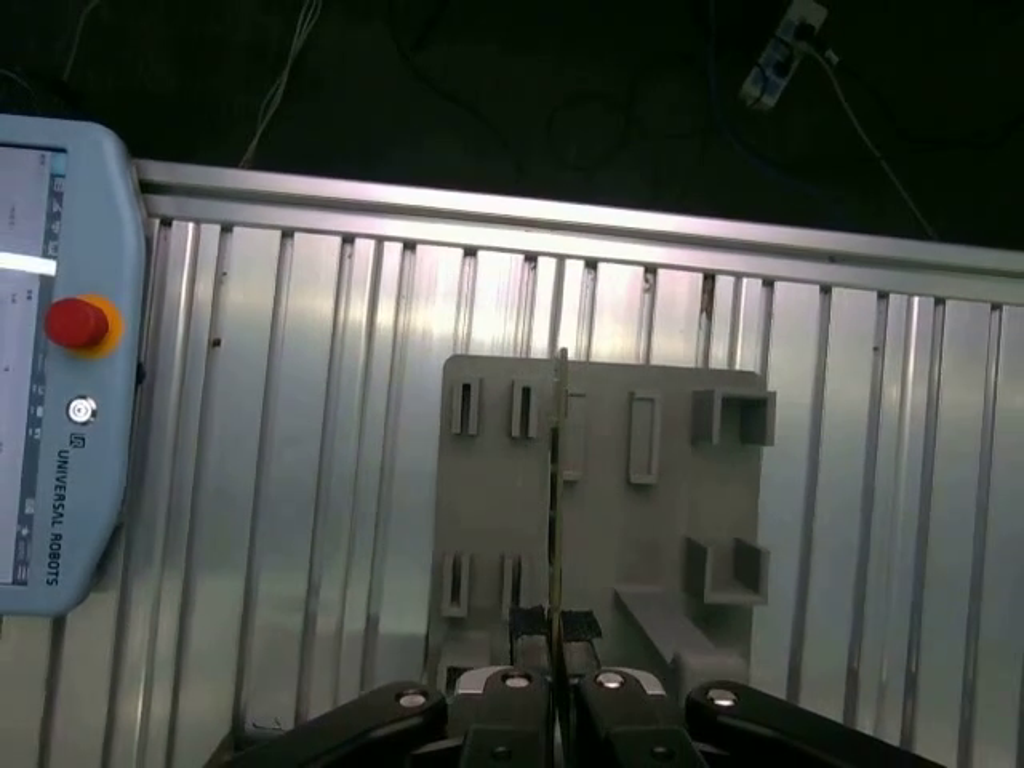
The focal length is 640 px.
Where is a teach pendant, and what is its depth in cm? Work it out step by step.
Pixel: (56, 352)
Opposite edges: (72, 120), (72, 607)
Apparent size = 607 - 120 = 487 px
True size ~ 28.9 cm
Depth = focal length * true size / apparent size = 640 * 28.9 / 487 = 38.0 cm
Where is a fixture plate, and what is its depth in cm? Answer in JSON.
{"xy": [607, 530], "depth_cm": 40.5}
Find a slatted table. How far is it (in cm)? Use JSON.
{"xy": [290, 482], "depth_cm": 40.6}
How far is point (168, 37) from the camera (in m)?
1.25
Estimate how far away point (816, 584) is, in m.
0.41
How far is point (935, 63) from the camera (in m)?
1.30
